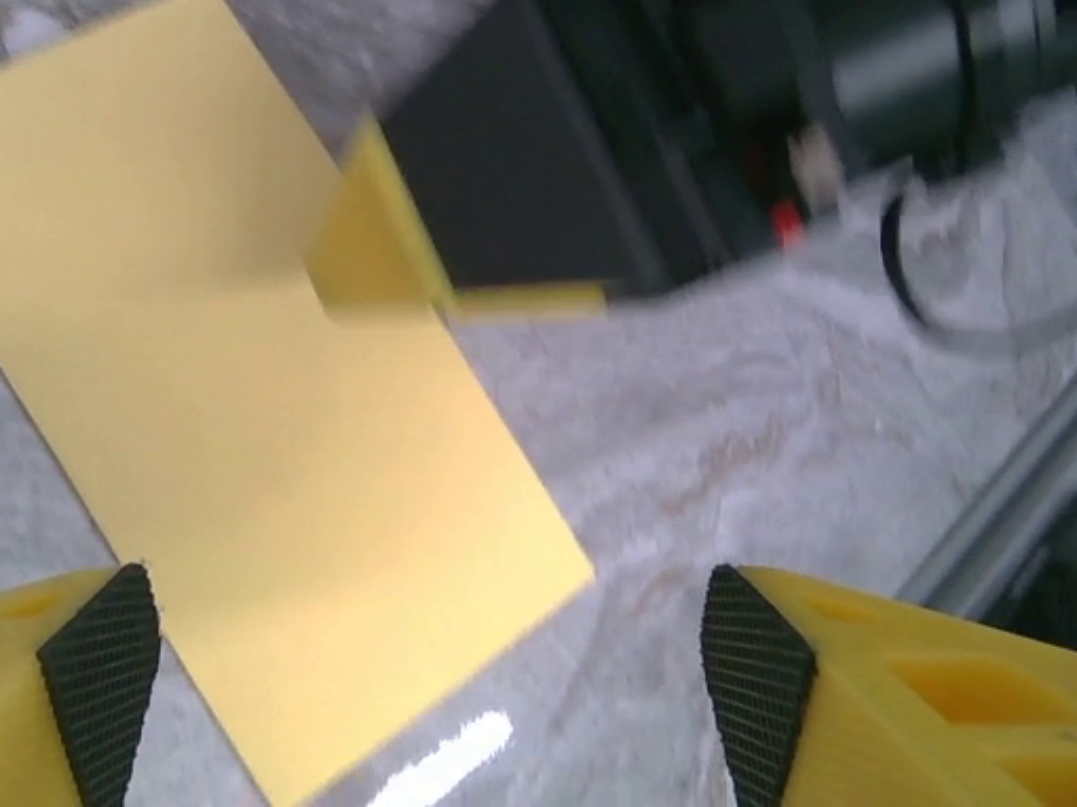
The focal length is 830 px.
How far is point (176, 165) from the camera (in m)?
0.238
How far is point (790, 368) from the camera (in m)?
0.343
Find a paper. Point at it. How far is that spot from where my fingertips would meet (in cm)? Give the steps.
Where the fingertips would meet: at (429, 613), depth ~ 9.3 cm
Paper: at (218, 406), depth ~ 21.9 cm
Forward = object depth - fingertip depth = 21.9 - 9.3 = 12.6 cm
Right of the fingertips ~ -5.4 cm
Down from the fingertips ~ -0.7 cm
Straight-line distance = sqrt(forward**2 + right**2 + down**2) = sqrt(12.6**2 + (-5.4)**2 + (-0.7)**2) = 13.7 cm
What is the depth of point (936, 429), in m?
0.380
